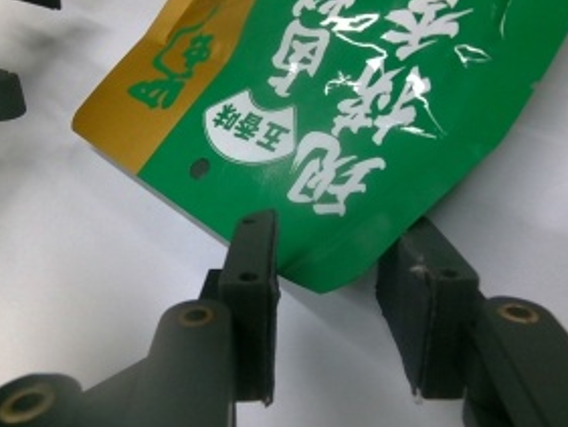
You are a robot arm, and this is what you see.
Could you check which is nearer to the camera, the spot at (229, 142) or the spot at (322, 397)? Tell me briefly. The spot at (322, 397), it seems.
Which object, the spot at (453, 332) or the spot at (27, 83), has more distance to the camera? Tell me briefly. The spot at (27, 83) is the farther one.
From where this photo was taken, how far away is the spot at (132, 233), in cm? Tell me briefly. The depth is 16.7 cm.
Depth of the spot at (146, 92) from the viewer, in cm? Tell me briefly. It's about 18.5 cm away.
The spot at (322, 397) to the spot at (453, 332), how far, in cm? Tell me briefly. roughly 5.4 cm
Length of the straight line joining the spot at (132, 233) and the spot at (27, 83), in cm? Tell me briefly. approx 14.3 cm
What's the 3D distance the spot at (229, 142) to the spot at (152, 3), in cm? Tell me briefly. It comes to 11.4 cm.
